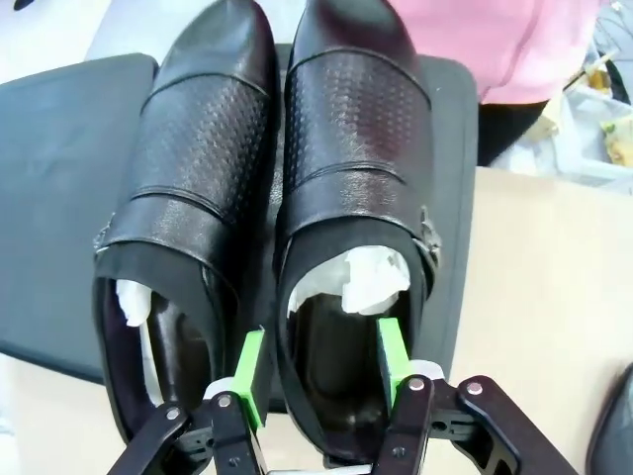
Q: what is distance of the matte black stand at (59, 198) to the camera
Reply in plain English.
A: Approximately 22.3 cm.
Q: what depth is pixel (123, 254) at
Reply in plain English.
A: Roughly 12.9 cm.
Q: What's the range from the camera to pixel (128, 69)? Reply in plain English.
A: Roughly 20.9 cm.
Q: Pixel (125, 323) — depth? Reply in plain English.
A: Around 17.5 cm.
Q: What distance is pixel (83, 442) from the camera at? Reply in plain English.
A: Roughly 28.8 cm.
Q: Which object lies further away from the lens, pixel (539, 151) or pixel (356, 39)? Reply in plain English.
A: The farther one is pixel (539, 151).
Q: depth of pixel (222, 71)
Reply in plain English.
A: That's 17.0 cm.
